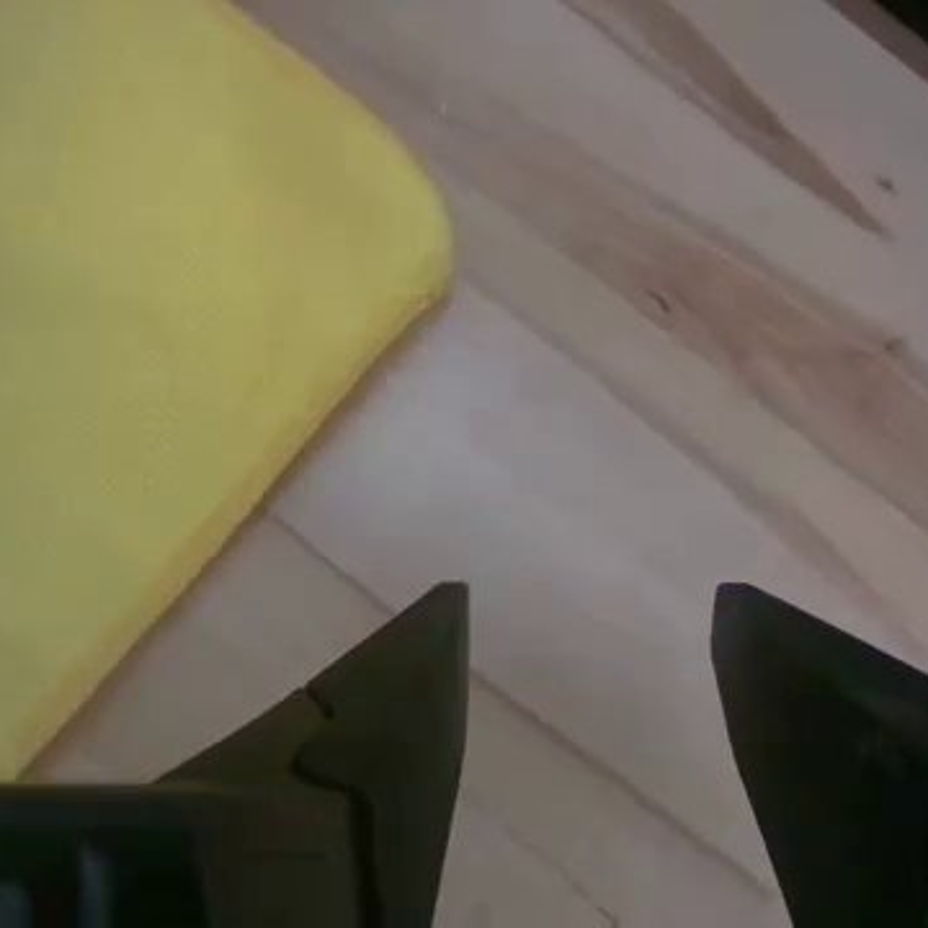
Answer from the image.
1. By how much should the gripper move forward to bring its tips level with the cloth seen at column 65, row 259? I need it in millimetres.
approx. 68 mm
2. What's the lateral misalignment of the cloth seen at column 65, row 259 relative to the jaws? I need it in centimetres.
9.7 cm left
